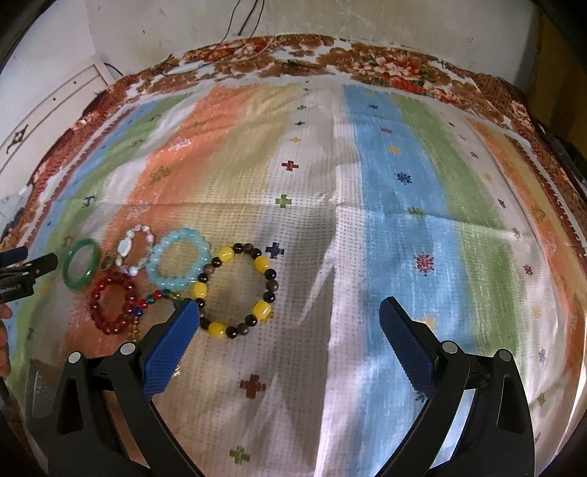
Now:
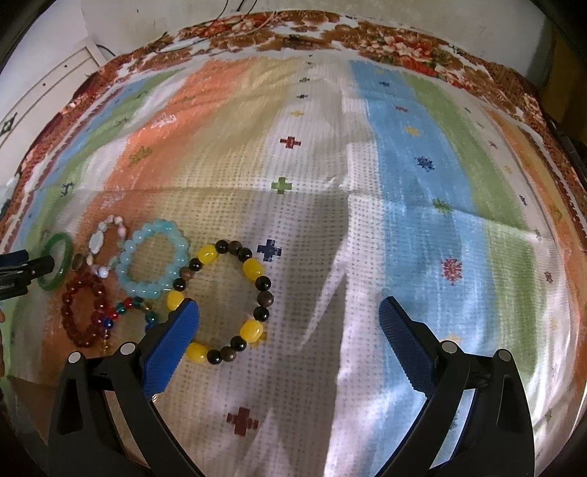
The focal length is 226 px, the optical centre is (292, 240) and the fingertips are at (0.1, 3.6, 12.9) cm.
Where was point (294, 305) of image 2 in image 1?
[295, 290]
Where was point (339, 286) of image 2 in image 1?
[328, 275]
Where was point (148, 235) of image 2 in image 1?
[174, 240]
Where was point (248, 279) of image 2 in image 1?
[259, 271]
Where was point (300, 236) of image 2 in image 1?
[298, 239]
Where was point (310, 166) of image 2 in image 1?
[306, 185]
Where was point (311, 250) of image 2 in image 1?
[307, 250]
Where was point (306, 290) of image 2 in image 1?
[304, 279]
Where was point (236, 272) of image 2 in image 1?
[249, 267]
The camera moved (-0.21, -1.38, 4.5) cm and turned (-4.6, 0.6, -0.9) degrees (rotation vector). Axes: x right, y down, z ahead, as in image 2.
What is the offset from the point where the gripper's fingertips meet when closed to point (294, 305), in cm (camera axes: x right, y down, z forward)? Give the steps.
In image 1: (295, 290)
Lens distortion: small
Without the rotation = (295, 290) rotated by (4.6, -0.6, 0.9) degrees = (292, 271)
Shift in y = 271 - 305 = -34 px
Pixels from centre = 271 - 240 = 31 px
Depth = (focal length * move down - pixels from centre * move ahead) / shift = (226 * (-1.38) - 31 * 4.5) / (-34) = (-311.88 - 139.5) / (-34) = -451.38 / (-34) = 13.3 cm
Right of the camera = (x - centre x) * depth / focal length = (294 - 292) * 13.3 / 226 = 0.1 cm
Down from the camera = (y - centre y) * depth / focal length = (305 - 240) * 13.3 / 226 = 3.8 cm
From the fingertips = (right, down, depth) - fingertips = (0.1, 3.8, 13.3) - (0.1, 3.6, 12.9) = (0.0, 0.2, 0.4) cm
Would closing now pinch that exact spot? yes
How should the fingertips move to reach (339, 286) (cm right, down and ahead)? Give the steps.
In image 1: (328, 275)
Lens distortion: small
Without the rotation = (328, 275) rotated by (4.6, -0.6, 0.9) degrees = (325, 257)
Shift in y = 257 - 286 = -29 px
Pixels from centre = 257 - 240 = 17 px
Depth = (focal length * move down - pixels from centre * move ahead) / shift = (226 * (-1.38) - 17 * 4.5) / (-29) = (-311.88 - 76.5) / (-29) = -388.38 / (-29) = 13.4 cm
Right of the camera = (x - centre x) * depth / focal length = (339 - 292) * 13.4 / 226 = 2.8 cm
Down from the camera = (y - centre y) * depth / focal length = (286 - 240) * 13.4 / 226 = 2.7 cm
From the fingertips = (right, down, depth) - fingertips = (2.8, 2.7, 13.4) - (0.1, 3.6, 12.9) = (2.7, -0.9, 0.5) cm
Would closing now pinch that exact spot? maybe
